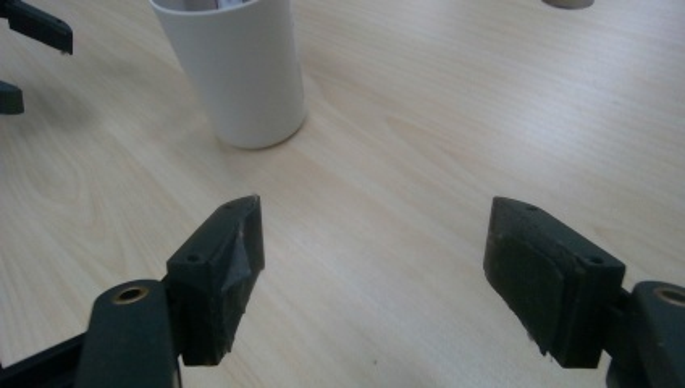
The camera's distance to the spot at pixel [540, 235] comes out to eight centimetres.
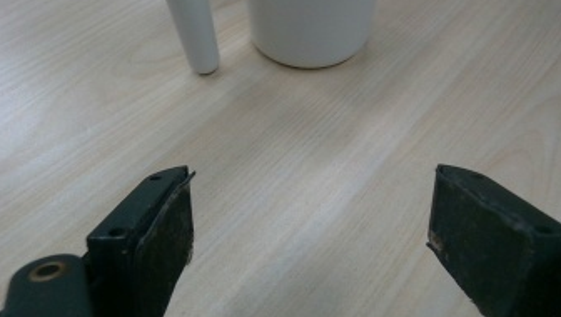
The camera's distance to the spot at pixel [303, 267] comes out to fourteen centimetres.
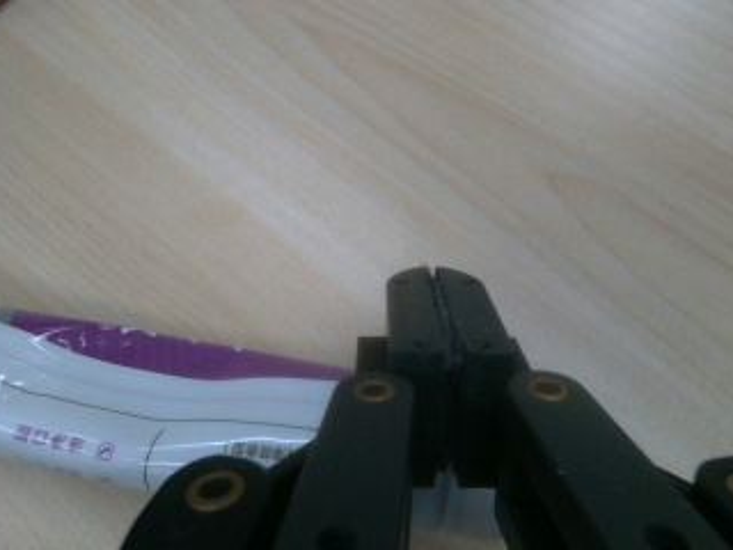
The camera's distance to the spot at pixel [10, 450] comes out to nine centimetres.
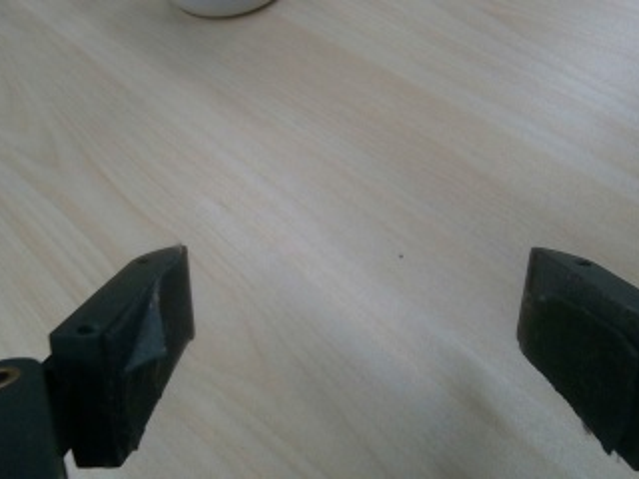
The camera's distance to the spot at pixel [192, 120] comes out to nineteen centimetres.
